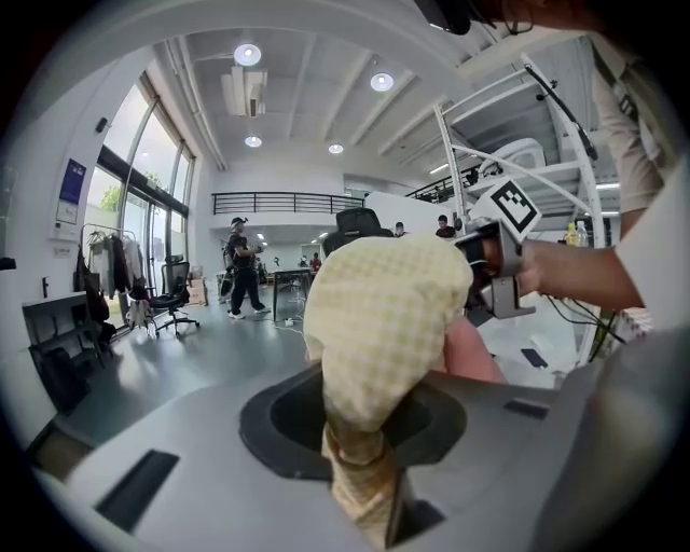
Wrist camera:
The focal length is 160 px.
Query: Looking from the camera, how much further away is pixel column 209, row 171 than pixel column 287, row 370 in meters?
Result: 3.0 meters
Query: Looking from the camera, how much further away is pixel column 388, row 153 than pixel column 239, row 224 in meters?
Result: 4.1 meters
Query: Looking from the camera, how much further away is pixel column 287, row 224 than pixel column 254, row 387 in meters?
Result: 5.0 meters
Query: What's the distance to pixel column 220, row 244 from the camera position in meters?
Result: 5.6 meters
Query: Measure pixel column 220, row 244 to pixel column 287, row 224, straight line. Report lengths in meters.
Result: 3.0 meters
